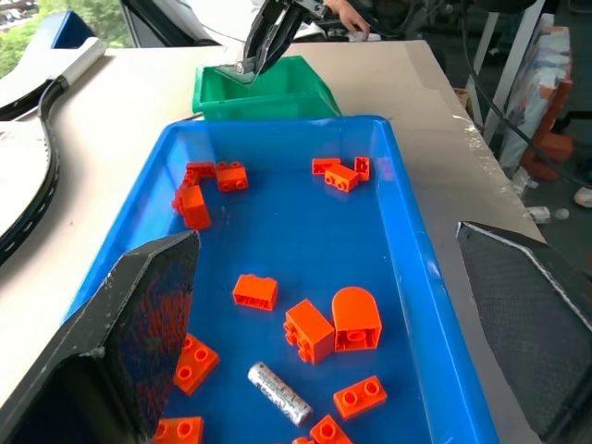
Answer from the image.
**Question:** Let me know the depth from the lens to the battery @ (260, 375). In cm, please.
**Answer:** approximately 22.6cm

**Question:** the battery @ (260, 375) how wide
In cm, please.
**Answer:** approximately 1.3cm

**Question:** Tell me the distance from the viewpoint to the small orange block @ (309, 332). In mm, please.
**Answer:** approximately 227mm

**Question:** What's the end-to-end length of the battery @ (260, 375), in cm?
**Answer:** approximately 4.5cm

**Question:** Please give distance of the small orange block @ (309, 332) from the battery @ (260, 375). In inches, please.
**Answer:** approximately 1.6in

